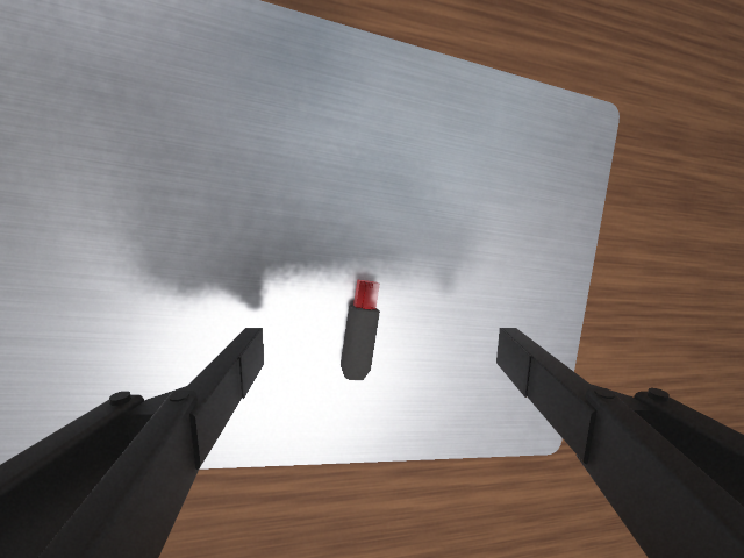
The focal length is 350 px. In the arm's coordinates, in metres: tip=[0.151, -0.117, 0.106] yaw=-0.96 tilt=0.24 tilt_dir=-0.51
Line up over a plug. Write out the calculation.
Plug: pixel (360, 331)
Where the gripper would land: (360, 323)
Error right in the picture ≈ 0.000 m
Error up in the picture ≈ -0.005 m
Picture right, in the arm's axes = (cos(yaw), sin(yaw)) = (cos(-0.96), sin(-0.96)) = (0.574, -0.819)
Picture up, in the arm's axes = (-sin(yaw), cos(yaw)) = (0.819, 0.574)
Move = error right × picture right + error up × picture up = 0.000 × (0.574, -0.819) + (-0.005) × (0.819, 0.574) = (-0.004, -0.003) m
Goal = tip + move = (0.151, -0.117) + (-0.004, -0.003) = (0.147, -0.120) m
Distance to move = √((-0.004)² + (-0.003)²) = 0.005 m
Lined up to begin with (within 0.02 m)? 0.005 < 0.02, so yes
